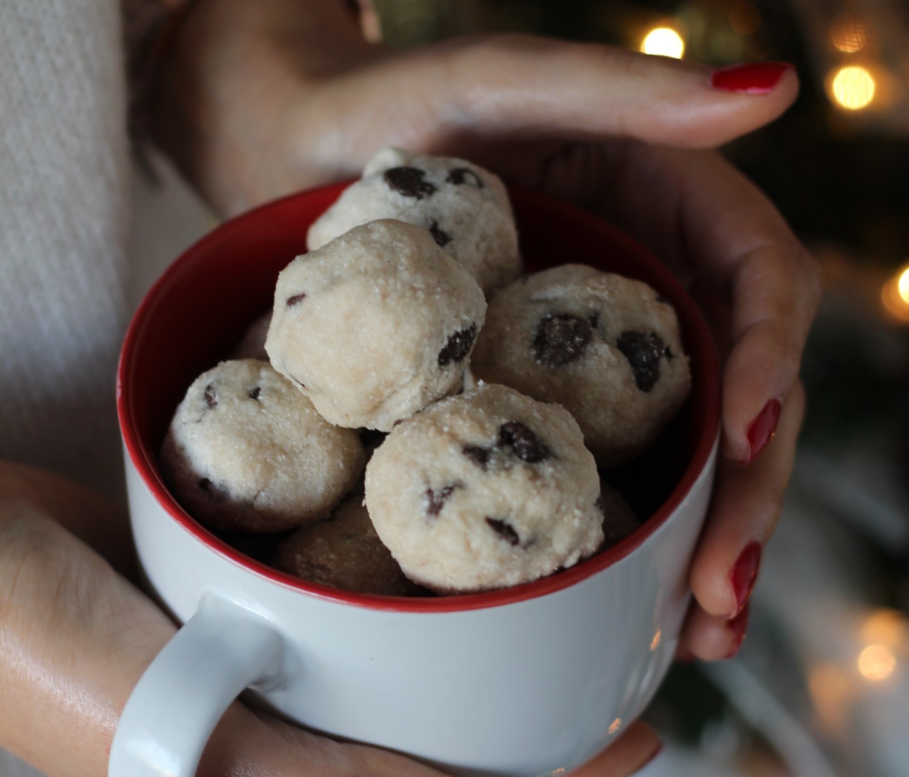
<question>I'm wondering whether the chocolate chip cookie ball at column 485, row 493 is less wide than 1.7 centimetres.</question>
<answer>no</answer>
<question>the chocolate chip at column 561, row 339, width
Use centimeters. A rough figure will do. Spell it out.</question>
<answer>one centimetre</answer>
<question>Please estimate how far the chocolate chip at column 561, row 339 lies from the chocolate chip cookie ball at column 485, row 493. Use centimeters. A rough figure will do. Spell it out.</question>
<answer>four centimetres</answer>
